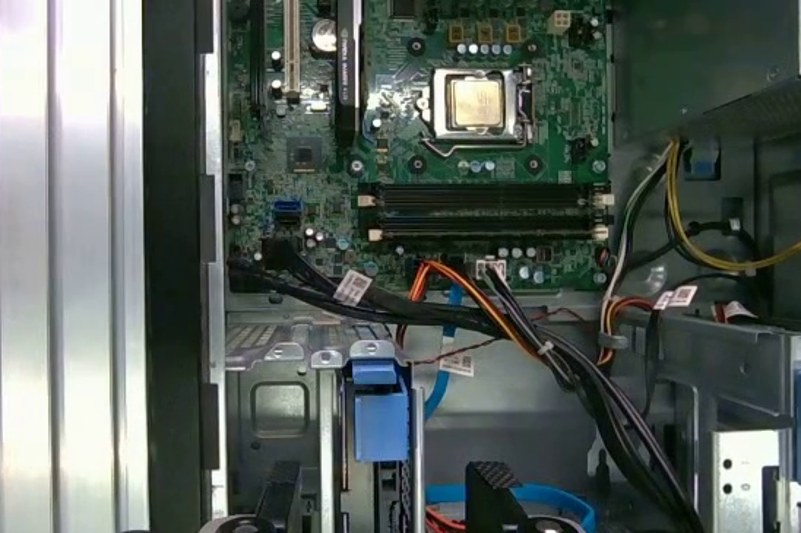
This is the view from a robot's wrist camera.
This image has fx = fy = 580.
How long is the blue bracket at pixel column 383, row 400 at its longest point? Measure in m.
About 0.041 meters

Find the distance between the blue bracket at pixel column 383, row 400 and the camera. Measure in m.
About 0.227 meters

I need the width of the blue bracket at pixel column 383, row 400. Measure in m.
About 0.021 meters

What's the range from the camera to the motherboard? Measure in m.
About 0.367 meters

